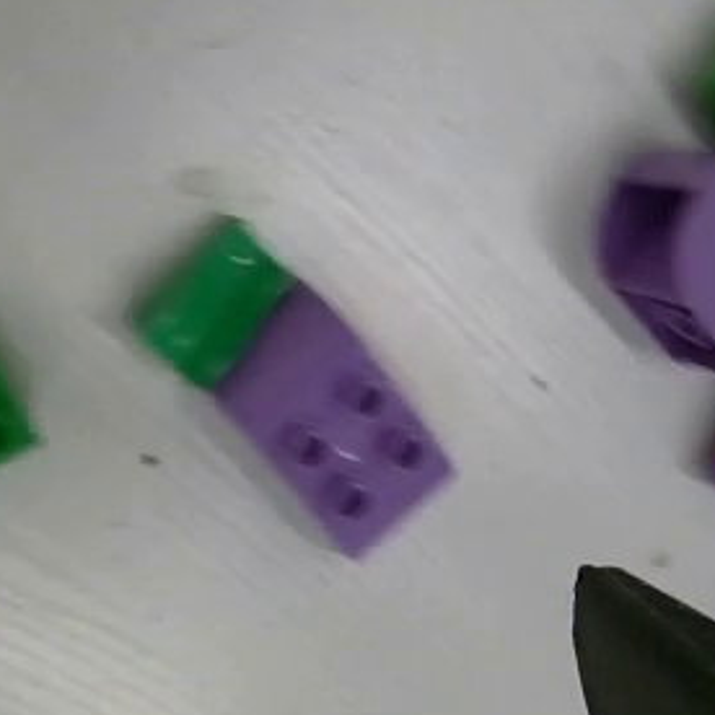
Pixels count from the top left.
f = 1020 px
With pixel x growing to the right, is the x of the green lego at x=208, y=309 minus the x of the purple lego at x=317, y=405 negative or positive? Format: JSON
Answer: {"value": "negative"}
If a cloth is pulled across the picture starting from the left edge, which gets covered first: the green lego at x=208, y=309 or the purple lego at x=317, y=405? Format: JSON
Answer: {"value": "the green lego"}
